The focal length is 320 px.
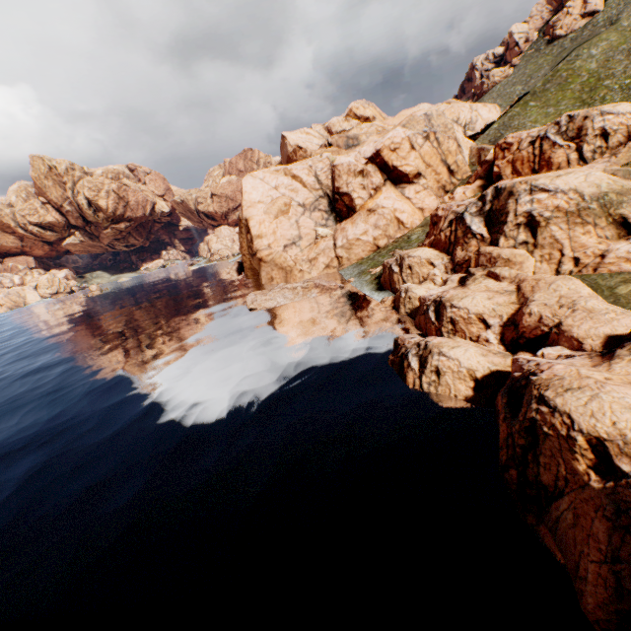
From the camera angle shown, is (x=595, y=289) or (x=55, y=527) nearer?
(x=55, y=527)

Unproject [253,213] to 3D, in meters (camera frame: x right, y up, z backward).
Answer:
(-11.29, 18.69, -57.78)

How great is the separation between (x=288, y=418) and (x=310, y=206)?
5176 cm

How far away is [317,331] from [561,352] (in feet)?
61.3

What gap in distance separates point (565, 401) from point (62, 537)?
2048 centimetres

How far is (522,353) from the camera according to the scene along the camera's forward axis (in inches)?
691

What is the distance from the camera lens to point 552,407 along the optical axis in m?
10.2

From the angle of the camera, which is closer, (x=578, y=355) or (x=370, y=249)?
(x=578, y=355)

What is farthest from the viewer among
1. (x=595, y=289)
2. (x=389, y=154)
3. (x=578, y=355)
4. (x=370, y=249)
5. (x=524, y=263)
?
(x=389, y=154)

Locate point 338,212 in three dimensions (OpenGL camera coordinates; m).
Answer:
(4.58, 20.35, -62.31)

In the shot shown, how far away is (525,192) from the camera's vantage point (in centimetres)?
2466

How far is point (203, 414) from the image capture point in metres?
20.6

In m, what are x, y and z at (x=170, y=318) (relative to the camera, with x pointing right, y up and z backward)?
(-21.61, -0.51, -46.88)

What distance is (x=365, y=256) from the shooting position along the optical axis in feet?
168

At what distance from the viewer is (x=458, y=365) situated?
17094 millimetres

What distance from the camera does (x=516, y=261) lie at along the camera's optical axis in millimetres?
23578

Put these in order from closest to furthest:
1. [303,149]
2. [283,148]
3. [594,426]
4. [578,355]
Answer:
[594,426] → [578,355] → [303,149] → [283,148]

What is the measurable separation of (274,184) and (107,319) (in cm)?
3934

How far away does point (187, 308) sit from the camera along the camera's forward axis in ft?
169

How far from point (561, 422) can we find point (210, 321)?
37.6 m

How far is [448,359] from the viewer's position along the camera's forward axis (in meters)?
17.5

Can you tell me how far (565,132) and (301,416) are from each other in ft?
170
